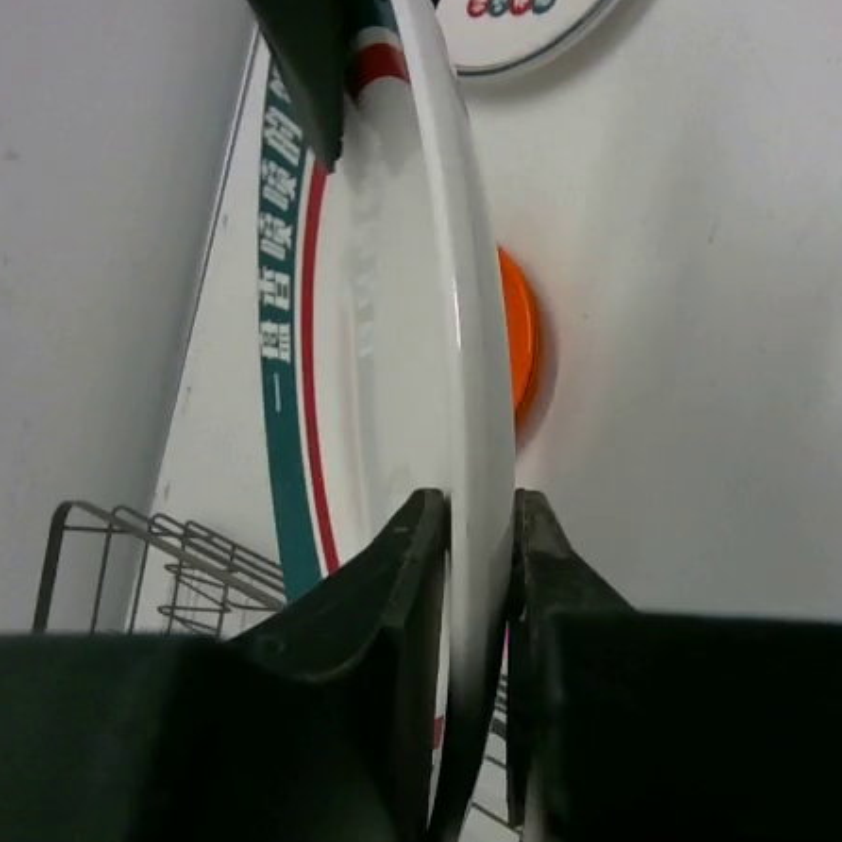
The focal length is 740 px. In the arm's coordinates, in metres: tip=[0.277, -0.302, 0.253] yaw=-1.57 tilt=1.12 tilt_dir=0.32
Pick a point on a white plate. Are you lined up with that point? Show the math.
White plate: at (508, 16)
Going straight down, the gripper lands at: (769, 517)
Gap right in the image ≈ -0.136 m
Gap up in the image ≈ 0.312 m
Image right, in the arm's axes = (cos(yaw), sin(yaw)) = (cos(-1.57), sin(-1.57)) = (0.001, -1.000)
Image up, in the arm's axes = (-sin(yaw), cos(yaw)) = (1.000, 0.001)
Move = gap right * image right + gap up * image up = -0.136 * (0.001, -1.000) + 0.312 * (1.000, 0.001) = (0.312, 0.136) m
Goal = tip + move = (0.277, -0.302) + (0.312, 0.136) = (0.589, -0.166) m
Distance to move = sqrt(0.312^2 + 0.136^2) = 0.340 m
Lined up (within 0.02 m)? 0.340 >= 0.02, so no
